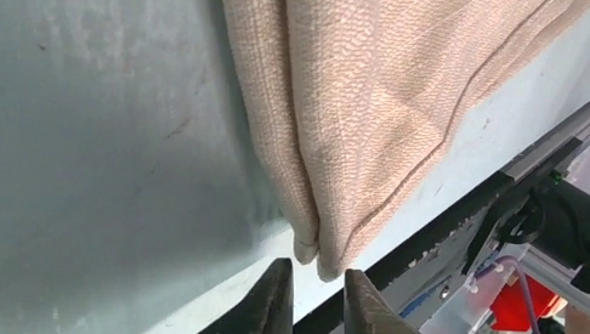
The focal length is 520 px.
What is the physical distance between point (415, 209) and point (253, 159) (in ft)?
0.454

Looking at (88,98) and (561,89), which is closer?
(88,98)

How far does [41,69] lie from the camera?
0.240 feet

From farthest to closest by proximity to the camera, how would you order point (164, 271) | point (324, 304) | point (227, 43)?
point (324, 304) → point (164, 271) → point (227, 43)

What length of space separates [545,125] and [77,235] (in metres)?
0.359

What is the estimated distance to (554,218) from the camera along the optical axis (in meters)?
0.417

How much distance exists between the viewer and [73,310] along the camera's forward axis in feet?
0.340

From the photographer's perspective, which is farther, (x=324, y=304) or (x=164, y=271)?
(x=324, y=304)

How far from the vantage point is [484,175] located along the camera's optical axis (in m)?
0.312

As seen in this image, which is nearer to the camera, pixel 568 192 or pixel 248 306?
pixel 248 306

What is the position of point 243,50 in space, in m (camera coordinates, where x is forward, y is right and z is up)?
(0.094, -0.009, 0.020)

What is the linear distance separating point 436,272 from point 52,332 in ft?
0.923

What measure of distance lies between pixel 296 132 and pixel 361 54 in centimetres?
2.1

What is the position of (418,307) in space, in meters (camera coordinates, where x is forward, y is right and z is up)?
(0.355, 0.087, -0.099)

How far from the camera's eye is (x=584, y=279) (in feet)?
1.299

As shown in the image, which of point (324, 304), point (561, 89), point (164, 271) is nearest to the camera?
point (164, 271)

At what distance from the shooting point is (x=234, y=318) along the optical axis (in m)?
0.100

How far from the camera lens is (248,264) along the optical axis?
0.487ft

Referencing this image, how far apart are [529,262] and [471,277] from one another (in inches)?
2.31

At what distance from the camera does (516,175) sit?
38.7cm

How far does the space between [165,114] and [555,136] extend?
1.403 ft

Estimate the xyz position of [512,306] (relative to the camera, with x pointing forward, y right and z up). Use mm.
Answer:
(843, 369, -235)

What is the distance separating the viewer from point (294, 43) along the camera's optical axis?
0.095 meters
